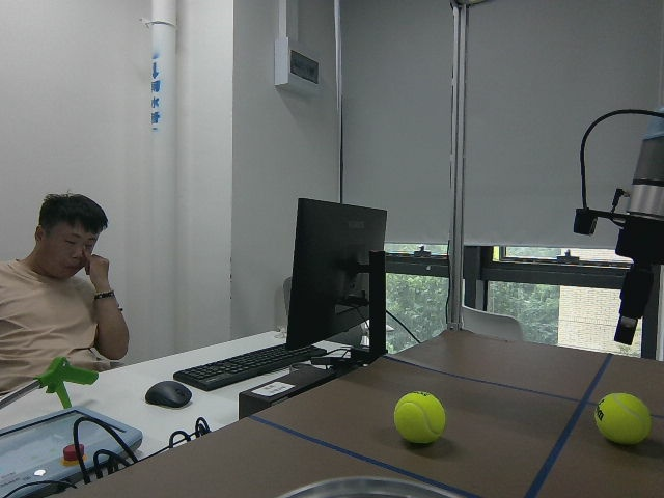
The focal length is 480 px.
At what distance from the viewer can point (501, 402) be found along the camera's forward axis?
2.654 feet

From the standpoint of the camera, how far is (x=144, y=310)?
8.468ft

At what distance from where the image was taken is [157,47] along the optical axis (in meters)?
2.50

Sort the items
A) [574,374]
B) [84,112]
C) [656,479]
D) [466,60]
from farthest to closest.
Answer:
[84,112] → [466,60] → [574,374] → [656,479]

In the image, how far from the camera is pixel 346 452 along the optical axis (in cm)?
62.1

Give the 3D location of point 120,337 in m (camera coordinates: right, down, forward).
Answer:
(-0.741, 0.304, 1.689)

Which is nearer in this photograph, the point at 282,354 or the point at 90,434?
the point at 90,434

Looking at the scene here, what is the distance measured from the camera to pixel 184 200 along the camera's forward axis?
2527mm

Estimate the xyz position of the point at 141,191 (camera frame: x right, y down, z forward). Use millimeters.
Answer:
(-1018, -319, 2576)

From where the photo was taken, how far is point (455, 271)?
1.35 m

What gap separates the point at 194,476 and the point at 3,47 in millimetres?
2348

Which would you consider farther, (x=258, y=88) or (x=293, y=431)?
(x=258, y=88)

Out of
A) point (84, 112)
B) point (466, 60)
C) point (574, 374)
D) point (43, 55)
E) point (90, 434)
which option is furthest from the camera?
point (84, 112)

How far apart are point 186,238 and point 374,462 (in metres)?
2.11

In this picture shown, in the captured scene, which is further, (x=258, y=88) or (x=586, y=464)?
(x=258, y=88)

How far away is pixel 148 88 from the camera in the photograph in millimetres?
2657

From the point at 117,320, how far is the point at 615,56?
2.47 m

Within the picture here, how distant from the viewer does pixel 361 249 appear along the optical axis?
49.68 inches

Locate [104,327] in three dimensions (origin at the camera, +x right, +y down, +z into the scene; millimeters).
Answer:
(-785, 263, 1659)

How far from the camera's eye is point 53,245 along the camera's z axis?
151.9 centimetres

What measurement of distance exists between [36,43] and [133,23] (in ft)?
1.77

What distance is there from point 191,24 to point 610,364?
2425 mm

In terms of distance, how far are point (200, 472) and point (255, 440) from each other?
0.329 feet
